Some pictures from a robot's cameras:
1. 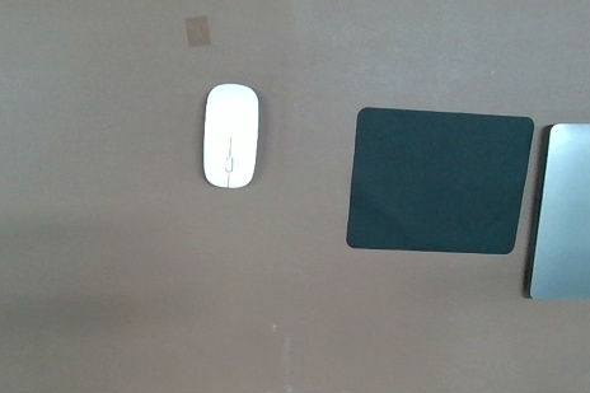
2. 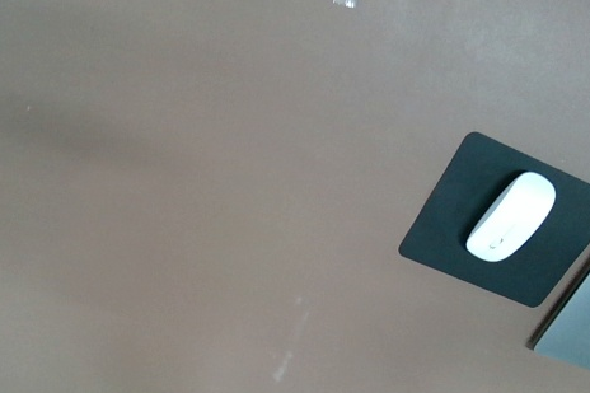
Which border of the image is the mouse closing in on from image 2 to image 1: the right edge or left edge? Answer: left edge
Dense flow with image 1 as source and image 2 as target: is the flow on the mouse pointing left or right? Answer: right
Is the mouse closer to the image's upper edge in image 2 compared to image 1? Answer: no
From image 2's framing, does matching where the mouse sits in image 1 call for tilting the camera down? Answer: yes
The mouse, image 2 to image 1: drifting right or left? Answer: left
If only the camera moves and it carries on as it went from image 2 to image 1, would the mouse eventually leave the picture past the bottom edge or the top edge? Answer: the top edge
